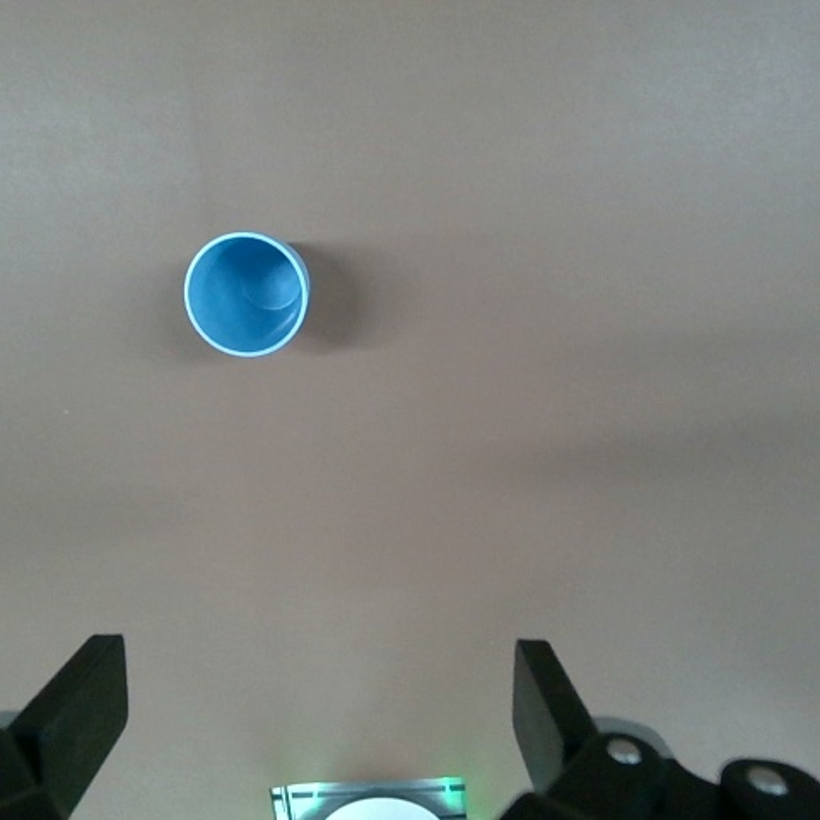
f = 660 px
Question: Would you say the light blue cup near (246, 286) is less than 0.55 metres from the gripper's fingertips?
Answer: Yes.

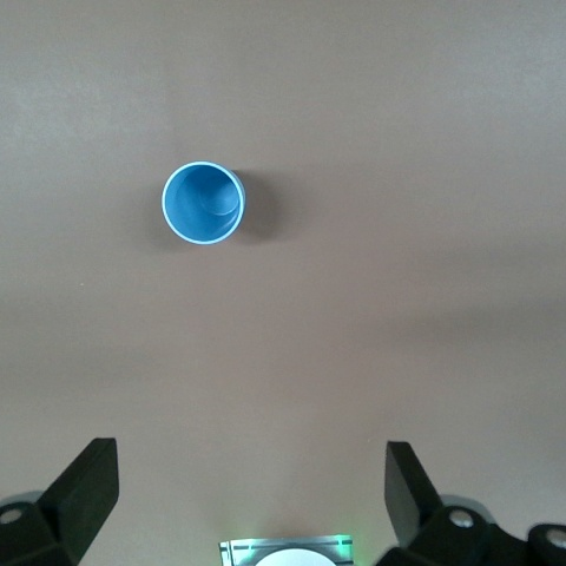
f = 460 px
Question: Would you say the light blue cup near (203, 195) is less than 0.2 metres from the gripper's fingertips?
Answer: No.

